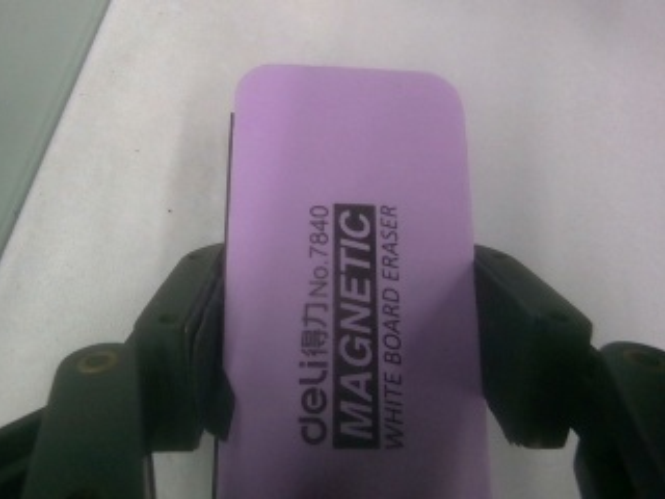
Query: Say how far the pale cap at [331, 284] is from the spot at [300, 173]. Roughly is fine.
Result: not found
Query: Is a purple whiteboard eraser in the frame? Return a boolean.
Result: true
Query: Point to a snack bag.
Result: no snack bag visible
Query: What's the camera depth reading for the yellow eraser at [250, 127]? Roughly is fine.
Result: can't see any yellow eraser
